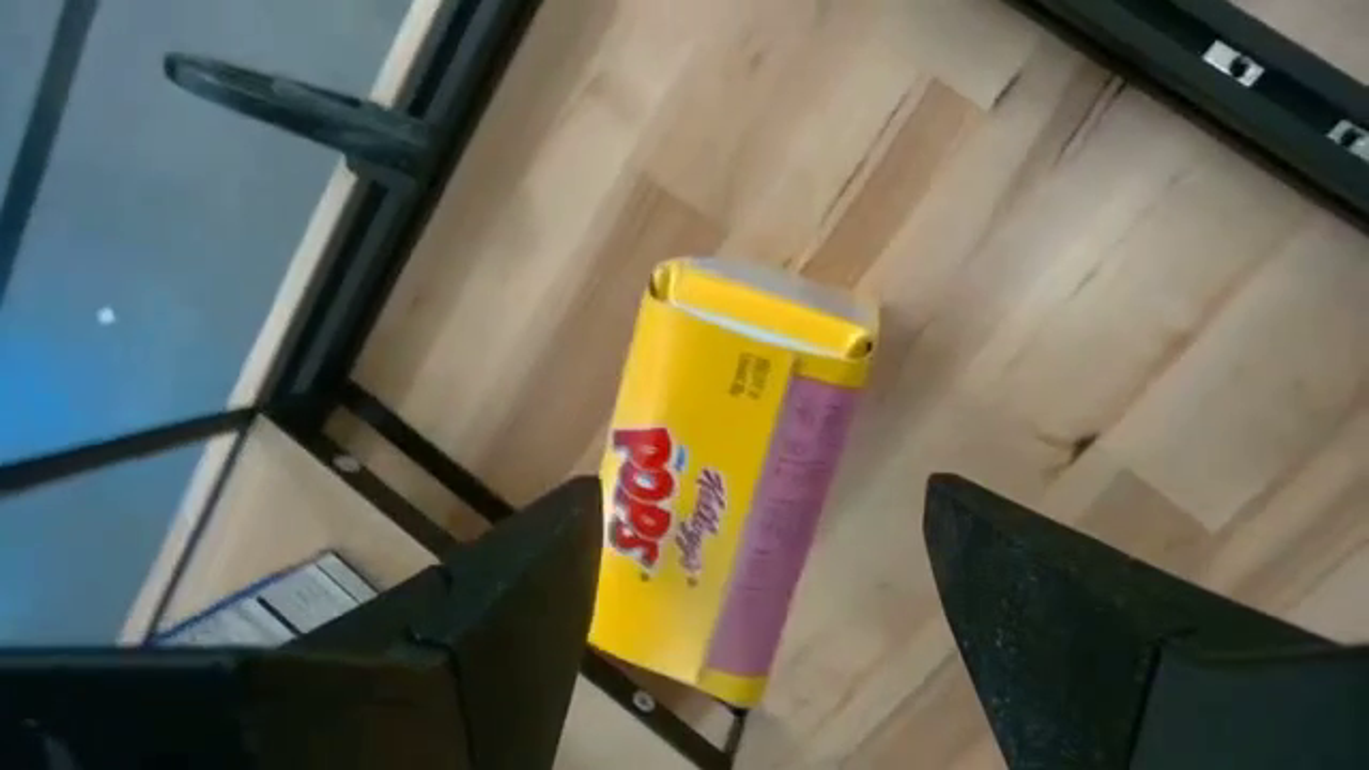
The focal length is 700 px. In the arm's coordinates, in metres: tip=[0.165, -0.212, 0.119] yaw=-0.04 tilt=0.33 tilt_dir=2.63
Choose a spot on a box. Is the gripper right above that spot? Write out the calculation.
Box: pixel (739, 501)
Going straight down, the gripper lands at: (773, 492)
Offset right in the image ≈ -0.006 m
Offset up in the image ≈ -0.002 m
Image right, in the arm's axes = (cos(yaw), sin(yaw)) = (cos(-0.04), sin(-0.04)) = (0.999, -0.040)
Image up, in the arm's axes = (-sin(yaw), cos(yaw)) = (0.040, 0.999)
Move = offset right × image right + offset up × image up = -0.006 × (0.999, -0.040) + (-0.002) × (0.040, 0.999) = (-0.006, -0.002) m
Target = tip + move = (0.165, -0.212) + (-0.006, -0.002) = (0.159, -0.214) m
Distance to move = √((-0.006)² + (-0.002)²) = 0.006 m
Lined up (within 0.02 m)? 0.006 < 0.02, so yes
